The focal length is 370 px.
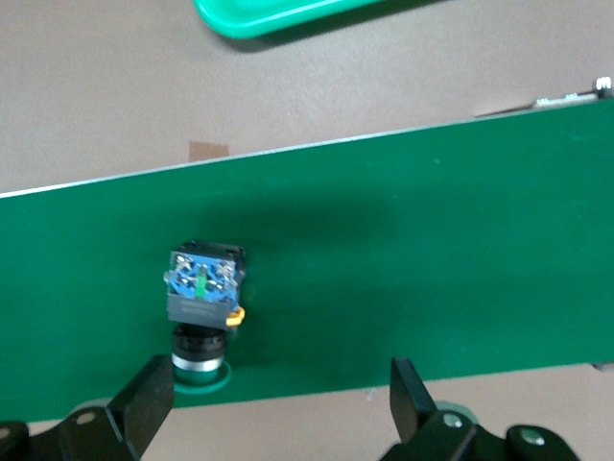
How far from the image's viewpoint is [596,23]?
0.24m

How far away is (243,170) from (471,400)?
265 millimetres

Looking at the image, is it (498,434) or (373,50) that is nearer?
(373,50)

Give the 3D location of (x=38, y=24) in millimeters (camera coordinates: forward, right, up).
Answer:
(254, -187, 143)

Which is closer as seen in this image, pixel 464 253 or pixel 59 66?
pixel 464 253

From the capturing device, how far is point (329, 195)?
0.20 m

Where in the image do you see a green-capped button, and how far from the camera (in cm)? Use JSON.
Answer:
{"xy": [201, 308], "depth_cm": 18.2}

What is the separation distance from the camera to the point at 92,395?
23.6 centimetres

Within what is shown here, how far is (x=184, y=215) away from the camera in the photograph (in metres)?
0.21

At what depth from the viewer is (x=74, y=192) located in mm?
207

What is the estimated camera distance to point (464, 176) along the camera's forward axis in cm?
19.5

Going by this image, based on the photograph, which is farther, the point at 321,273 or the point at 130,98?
the point at 130,98

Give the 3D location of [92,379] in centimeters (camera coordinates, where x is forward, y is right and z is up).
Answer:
(23.4, -13.8, -9.4)

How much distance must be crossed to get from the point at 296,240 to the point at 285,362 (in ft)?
0.25

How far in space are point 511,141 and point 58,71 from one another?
0.982ft

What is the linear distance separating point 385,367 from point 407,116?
6.55 inches

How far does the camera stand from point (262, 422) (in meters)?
0.32

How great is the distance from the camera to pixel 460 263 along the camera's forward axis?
206 mm
